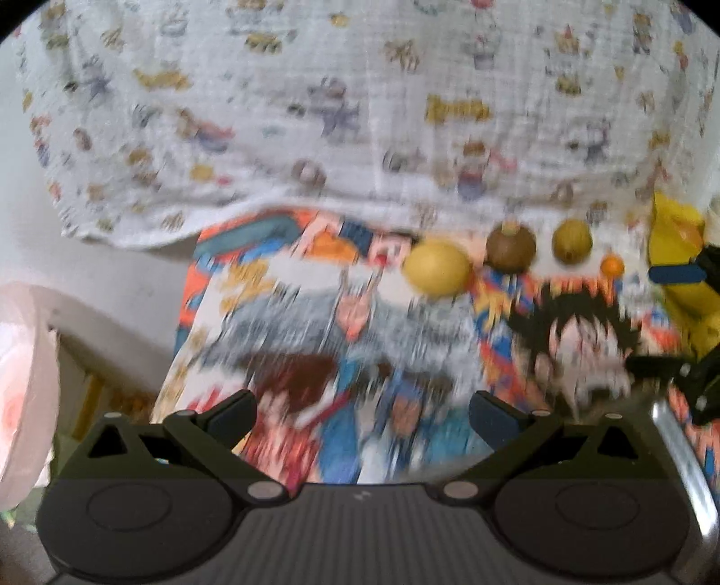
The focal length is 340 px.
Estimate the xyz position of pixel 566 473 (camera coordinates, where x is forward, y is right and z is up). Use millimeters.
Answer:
(58, 45, -36)

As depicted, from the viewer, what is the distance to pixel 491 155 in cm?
31.6

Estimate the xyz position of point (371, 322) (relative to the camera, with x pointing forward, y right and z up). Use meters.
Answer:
(0.289, 0.007, -0.009)

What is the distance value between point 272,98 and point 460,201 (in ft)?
0.77

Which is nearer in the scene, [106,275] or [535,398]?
[535,398]

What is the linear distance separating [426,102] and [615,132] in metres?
0.24

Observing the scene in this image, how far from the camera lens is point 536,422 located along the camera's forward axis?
0.300 ft

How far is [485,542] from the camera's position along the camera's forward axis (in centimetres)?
4.1

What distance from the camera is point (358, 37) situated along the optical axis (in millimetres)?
225

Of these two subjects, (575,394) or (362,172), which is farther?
(362,172)

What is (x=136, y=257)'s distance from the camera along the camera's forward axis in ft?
1.43

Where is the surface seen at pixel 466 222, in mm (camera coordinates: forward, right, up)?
(368, 120, 106)

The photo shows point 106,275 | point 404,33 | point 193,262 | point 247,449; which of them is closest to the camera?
point 247,449

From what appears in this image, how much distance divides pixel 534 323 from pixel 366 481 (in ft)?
0.70

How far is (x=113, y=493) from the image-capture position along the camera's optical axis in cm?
4.4

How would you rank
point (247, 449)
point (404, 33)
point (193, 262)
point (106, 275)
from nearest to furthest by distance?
point (247, 449)
point (404, 33)
point (193, 262)
point (106, 275)

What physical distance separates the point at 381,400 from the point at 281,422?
0.242 feet

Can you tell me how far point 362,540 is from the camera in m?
0.04

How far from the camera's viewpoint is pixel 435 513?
0.171ft

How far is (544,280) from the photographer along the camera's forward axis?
33.1cm

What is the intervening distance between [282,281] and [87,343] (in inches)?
27.71

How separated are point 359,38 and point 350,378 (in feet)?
0.98
